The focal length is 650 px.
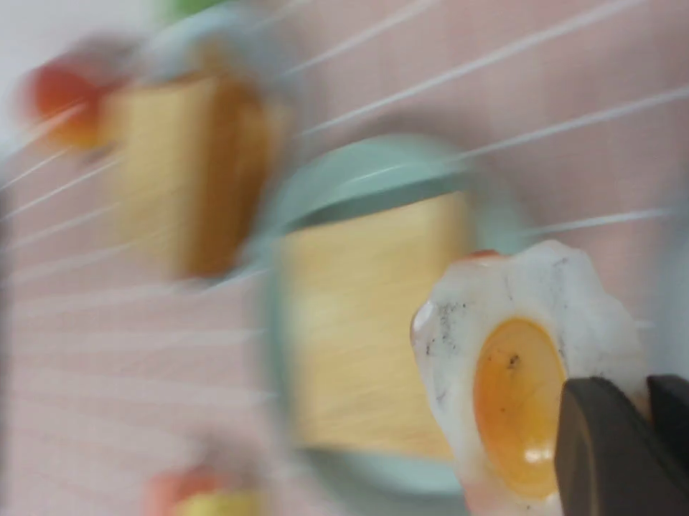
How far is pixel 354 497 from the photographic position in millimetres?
316

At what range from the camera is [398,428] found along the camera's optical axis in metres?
0.292

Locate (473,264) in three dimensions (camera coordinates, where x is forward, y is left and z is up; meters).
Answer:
(0.139, -0.028, -0.001)

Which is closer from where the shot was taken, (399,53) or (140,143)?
(399,53)

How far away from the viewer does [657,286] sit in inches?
8.29

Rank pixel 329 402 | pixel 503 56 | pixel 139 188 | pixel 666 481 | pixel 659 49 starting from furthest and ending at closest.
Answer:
pixel 139 188
pixel 329 402
pixel 503 56
pixel 659 49
pixel 666 481

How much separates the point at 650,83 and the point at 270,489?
30.1 centimetres

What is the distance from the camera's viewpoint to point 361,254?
317 millimetres

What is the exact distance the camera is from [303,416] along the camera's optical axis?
344 mm

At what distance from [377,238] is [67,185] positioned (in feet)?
1.666

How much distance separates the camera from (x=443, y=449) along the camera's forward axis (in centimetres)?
27.1

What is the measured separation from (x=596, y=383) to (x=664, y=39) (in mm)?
176

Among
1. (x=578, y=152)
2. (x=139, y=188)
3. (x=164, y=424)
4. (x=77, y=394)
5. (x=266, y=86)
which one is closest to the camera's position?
(x=578, y=152)

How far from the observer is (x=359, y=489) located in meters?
0.319

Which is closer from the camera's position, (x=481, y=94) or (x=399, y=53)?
(x=481, y=94)

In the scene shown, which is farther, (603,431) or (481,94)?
(481,94)

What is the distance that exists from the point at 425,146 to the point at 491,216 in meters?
0.044

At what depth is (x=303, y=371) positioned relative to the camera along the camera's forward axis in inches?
13.58

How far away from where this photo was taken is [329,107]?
0.377 m

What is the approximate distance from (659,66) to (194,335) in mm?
354

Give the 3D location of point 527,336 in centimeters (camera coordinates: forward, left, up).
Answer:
(13.0, -3.7, -1.6)

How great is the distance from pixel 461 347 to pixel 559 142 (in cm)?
15.2

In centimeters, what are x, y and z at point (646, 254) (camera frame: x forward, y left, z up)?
(23.2, -10.9, 0.1)
